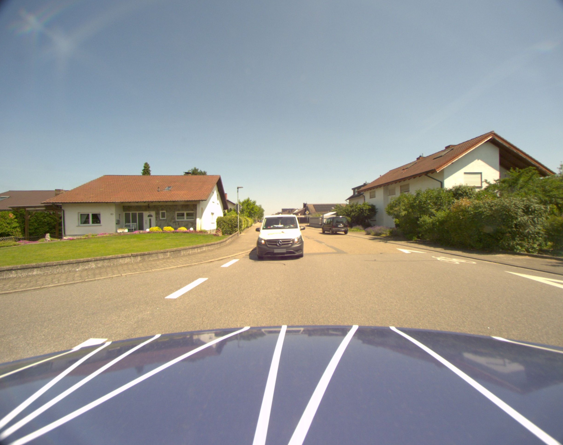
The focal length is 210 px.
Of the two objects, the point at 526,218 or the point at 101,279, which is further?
the point at 526,218

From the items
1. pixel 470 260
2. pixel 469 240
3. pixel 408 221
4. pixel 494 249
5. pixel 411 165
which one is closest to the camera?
pixel 470 260

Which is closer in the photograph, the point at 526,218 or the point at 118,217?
the point at 526,218

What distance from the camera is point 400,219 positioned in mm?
14536

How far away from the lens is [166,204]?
74.6 feet

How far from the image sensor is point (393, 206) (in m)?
14.4

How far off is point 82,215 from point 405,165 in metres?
37.4

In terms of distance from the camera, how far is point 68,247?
1328 centimetres

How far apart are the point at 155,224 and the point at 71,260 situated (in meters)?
13.8

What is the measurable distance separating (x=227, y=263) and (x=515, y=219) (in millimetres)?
11239

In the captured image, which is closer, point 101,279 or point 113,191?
point 101,279

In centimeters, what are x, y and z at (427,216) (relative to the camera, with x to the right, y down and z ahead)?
(940, -39, 1338)

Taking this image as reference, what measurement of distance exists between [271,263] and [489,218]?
929 centimetres

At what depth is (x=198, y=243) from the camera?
50.2 ft

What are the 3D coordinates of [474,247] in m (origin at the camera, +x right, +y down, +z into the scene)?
(8.67, 1.14, 9.33)

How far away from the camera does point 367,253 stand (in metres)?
10.0

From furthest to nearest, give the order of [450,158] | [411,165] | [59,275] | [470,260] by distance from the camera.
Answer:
1. [411,165]
2. [450,158]
3. [470,260]
4. [59,275]

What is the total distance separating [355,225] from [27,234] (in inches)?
1340

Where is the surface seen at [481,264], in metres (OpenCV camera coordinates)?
(7.33, 1.53, 7.62)

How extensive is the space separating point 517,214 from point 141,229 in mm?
28207

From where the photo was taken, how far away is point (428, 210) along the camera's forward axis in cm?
1300

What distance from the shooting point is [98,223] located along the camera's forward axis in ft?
78.7

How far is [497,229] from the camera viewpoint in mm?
8554
